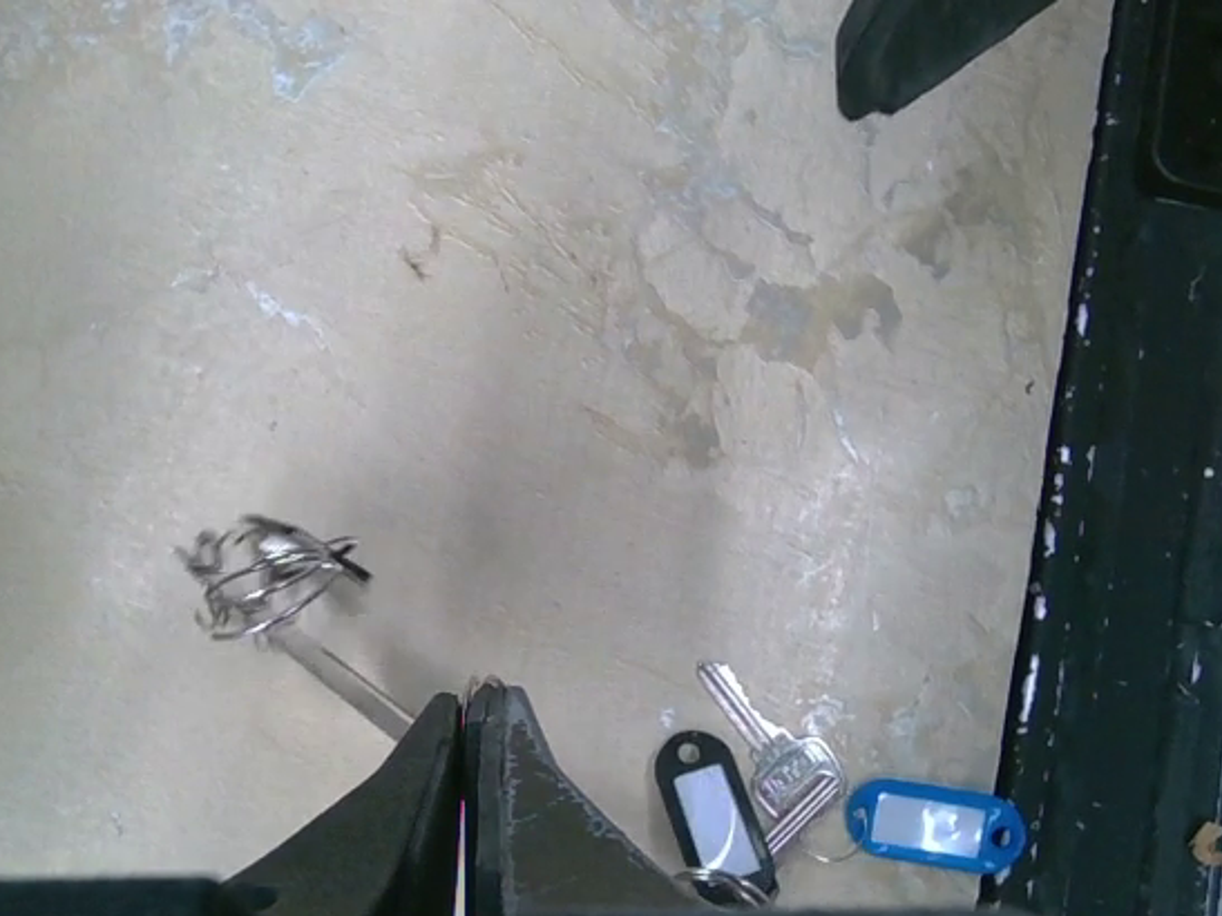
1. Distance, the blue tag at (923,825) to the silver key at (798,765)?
Around 3.7 centimetres.
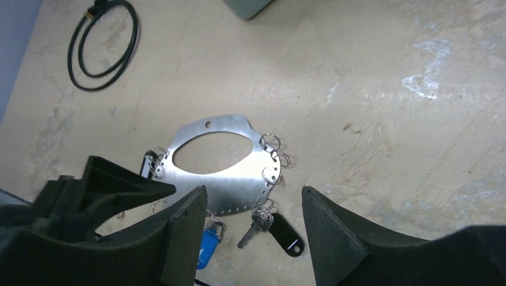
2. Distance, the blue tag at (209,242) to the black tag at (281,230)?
Around 8.6 centimetres.
